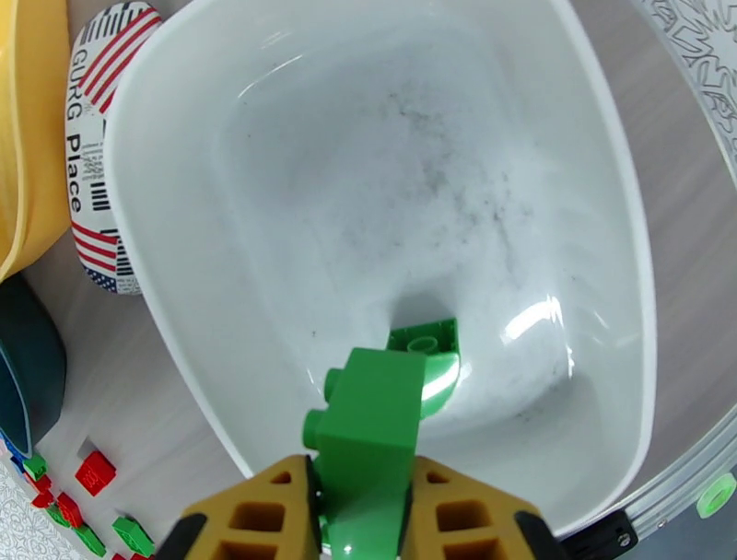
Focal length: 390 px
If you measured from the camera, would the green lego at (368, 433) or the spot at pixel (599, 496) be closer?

The green lego at (368, 433).

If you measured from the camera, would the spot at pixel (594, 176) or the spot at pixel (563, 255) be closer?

The spot at pixel (594, 176).

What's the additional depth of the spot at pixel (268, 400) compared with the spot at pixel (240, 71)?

About 25 mm.

